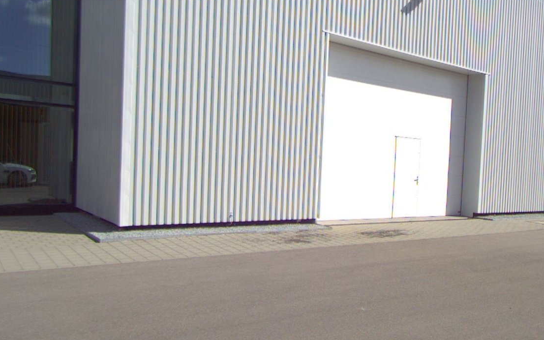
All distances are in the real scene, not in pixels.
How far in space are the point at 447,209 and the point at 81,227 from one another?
10946mm

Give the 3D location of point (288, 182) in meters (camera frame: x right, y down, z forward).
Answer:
(0.40, 0.27, 11.03)

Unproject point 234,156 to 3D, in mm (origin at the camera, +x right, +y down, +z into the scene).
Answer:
(-773, -277, 10210)

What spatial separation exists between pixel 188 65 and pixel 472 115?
9731 millimetres

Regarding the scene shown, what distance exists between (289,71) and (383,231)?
401 cm

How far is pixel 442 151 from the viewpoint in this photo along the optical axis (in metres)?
15.0

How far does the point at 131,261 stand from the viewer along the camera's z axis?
6853 millimetres

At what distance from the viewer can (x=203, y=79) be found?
978 centimetres

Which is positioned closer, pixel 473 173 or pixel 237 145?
pixel 237 145

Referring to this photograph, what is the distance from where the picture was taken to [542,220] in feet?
45.9

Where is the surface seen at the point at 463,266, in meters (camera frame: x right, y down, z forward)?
(3.07, 1.48, 7.54)

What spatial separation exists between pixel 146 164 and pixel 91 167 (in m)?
2.11

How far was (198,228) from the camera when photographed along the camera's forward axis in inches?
381

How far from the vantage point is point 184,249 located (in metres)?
7.81

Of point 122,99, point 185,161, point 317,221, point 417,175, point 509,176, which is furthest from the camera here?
point 509,176

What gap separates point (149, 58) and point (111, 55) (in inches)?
32.9

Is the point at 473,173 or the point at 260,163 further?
the point at 473,173

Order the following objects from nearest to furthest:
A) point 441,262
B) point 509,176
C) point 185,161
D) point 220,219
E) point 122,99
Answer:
1. point 441,262
2. point 122,99
3. point 185,161
4. point 220,219
5. point 509,176

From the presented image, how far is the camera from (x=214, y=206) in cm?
1002

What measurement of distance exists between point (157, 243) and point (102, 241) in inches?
35.5

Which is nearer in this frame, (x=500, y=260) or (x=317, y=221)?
(x=500, y=260)

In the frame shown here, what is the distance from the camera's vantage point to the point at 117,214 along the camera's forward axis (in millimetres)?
8975

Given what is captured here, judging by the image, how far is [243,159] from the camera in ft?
33.9
